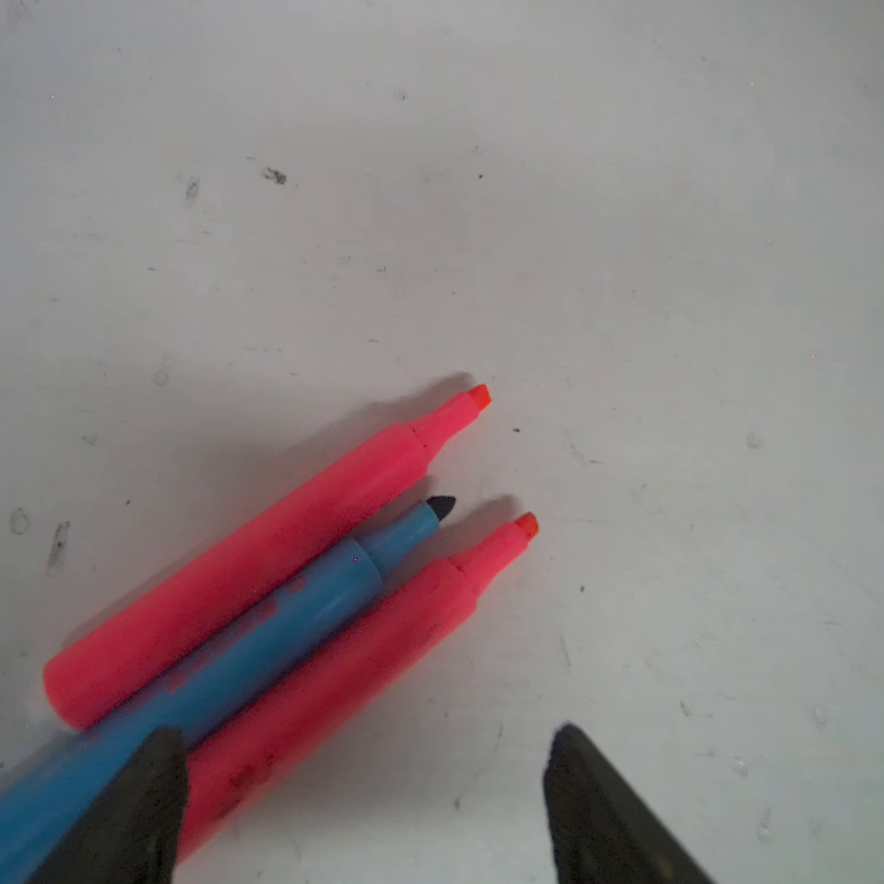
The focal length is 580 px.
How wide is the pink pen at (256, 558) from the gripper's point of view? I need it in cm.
1.5 cm
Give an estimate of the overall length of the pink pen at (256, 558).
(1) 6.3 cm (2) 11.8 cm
2
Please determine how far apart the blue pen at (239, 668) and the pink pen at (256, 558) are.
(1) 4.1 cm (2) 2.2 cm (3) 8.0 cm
2
